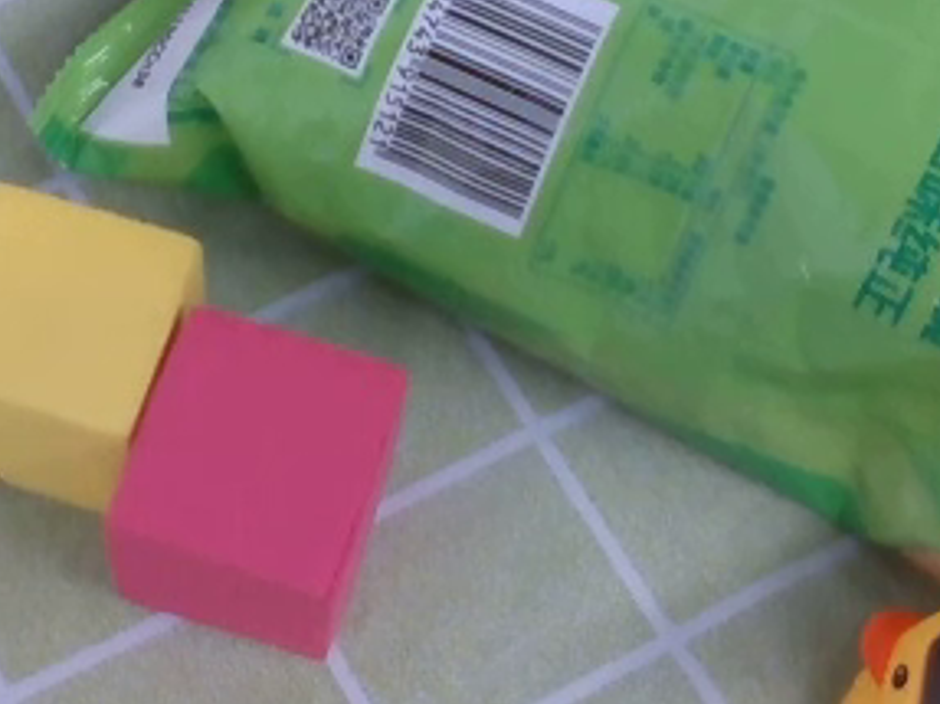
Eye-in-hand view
The true width of the pink cube at (260, 456) is 1.5 in.
Going straight from the green bag at (879, 122) to the pink cube at (260, 456) covers 4.1 in.
